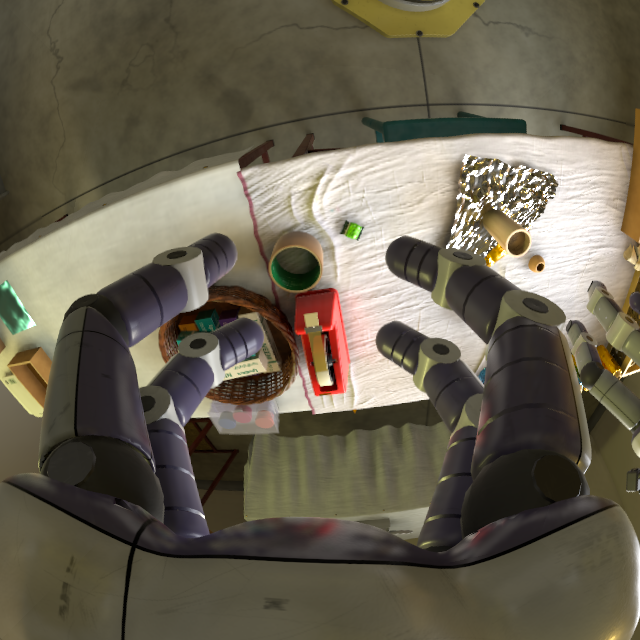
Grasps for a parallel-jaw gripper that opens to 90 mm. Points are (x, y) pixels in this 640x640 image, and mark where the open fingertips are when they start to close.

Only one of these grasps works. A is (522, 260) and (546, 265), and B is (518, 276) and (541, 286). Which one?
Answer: A

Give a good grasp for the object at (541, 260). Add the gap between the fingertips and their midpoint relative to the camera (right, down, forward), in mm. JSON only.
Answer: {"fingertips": [[522, 256], [547, 267]], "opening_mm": 72, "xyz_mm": [416, -112, 524]}

